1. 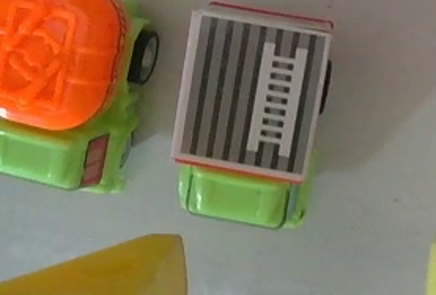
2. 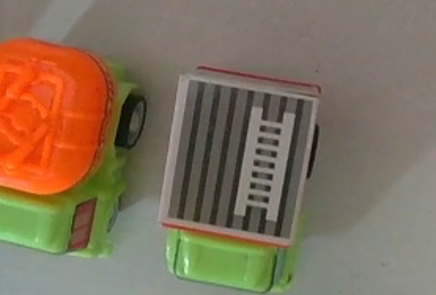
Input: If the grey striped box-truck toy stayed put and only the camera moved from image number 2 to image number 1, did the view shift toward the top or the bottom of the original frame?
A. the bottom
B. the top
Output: A
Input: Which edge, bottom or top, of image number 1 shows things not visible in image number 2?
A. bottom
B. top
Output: A
